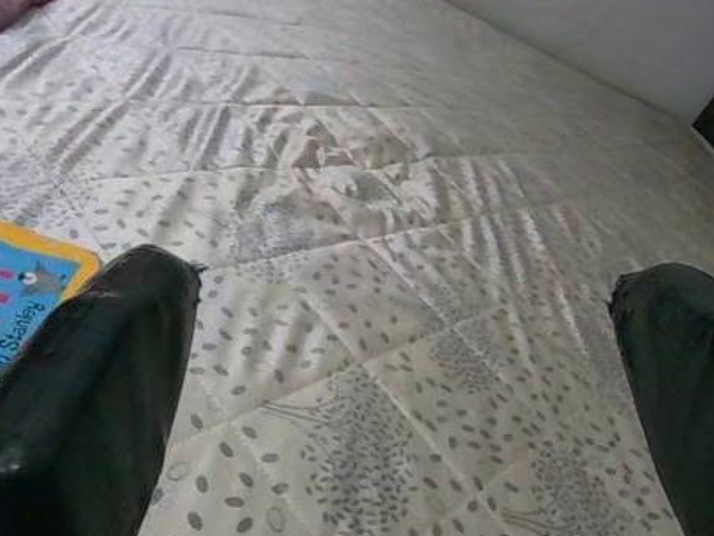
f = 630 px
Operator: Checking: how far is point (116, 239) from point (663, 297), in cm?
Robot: It's about 33.5 cm.
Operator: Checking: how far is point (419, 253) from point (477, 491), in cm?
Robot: It's about 20.9 cm.
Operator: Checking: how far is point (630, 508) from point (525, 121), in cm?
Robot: It's about 66.4 cm.
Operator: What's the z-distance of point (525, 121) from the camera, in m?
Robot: I'd say 0.937 m.
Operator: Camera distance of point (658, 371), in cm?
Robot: Around 8.9 cm.
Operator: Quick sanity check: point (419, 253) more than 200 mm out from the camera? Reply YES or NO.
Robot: YES
